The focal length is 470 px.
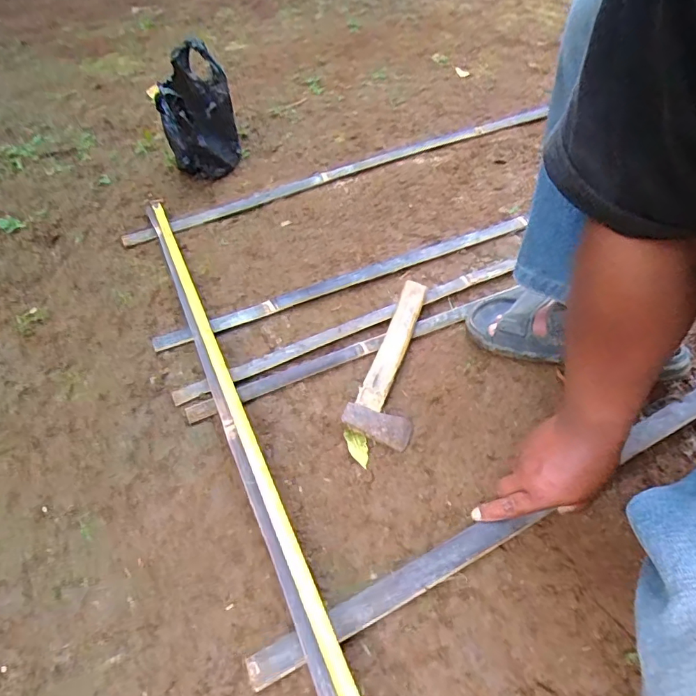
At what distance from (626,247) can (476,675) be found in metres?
0.40

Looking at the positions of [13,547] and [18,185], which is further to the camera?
[18,185]

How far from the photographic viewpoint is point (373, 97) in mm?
1284

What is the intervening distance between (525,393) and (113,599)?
55.8cm

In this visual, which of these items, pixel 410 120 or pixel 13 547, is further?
pixel 410 120

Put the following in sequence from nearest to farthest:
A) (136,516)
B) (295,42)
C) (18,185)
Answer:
(136,516)
(18,185)
(295,42)

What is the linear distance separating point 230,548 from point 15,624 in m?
0.22

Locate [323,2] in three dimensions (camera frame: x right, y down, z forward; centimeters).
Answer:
(-10.3, -143.9, 197.6)

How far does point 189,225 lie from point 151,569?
65.8cm

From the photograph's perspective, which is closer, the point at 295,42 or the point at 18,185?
the point at 18,185

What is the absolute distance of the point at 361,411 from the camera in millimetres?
618

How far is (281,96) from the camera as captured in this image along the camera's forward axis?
1341 millimetres

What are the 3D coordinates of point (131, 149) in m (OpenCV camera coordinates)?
(-0.543, -0.500, 1.191)

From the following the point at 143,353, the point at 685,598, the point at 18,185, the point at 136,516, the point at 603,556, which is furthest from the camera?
the point at 18,185

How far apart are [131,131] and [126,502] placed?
1089 millimetres

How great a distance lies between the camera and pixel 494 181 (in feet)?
3.29

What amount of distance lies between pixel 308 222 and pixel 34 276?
0.53 meters

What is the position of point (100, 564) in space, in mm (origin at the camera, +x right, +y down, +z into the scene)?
(-277, 242, 530)

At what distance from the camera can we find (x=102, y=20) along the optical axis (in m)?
2.14

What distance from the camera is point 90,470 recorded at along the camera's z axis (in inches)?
23.96

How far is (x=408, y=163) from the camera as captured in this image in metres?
1.06

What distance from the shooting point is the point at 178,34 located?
6.129 feet

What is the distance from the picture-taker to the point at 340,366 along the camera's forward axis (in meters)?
0.69
